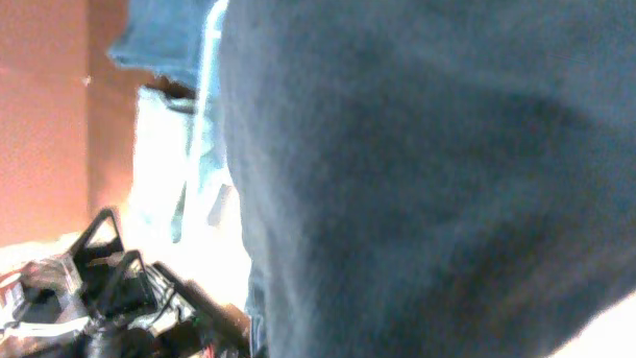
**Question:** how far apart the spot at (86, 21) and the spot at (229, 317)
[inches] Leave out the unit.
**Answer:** 29

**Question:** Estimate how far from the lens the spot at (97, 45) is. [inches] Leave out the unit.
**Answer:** 30

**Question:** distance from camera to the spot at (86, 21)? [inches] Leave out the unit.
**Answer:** 30

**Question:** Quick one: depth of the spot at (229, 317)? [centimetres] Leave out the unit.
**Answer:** 58

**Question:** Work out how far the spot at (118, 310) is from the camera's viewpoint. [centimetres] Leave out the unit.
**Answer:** 38

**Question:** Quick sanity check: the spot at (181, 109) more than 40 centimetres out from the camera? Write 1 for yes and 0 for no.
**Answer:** 1

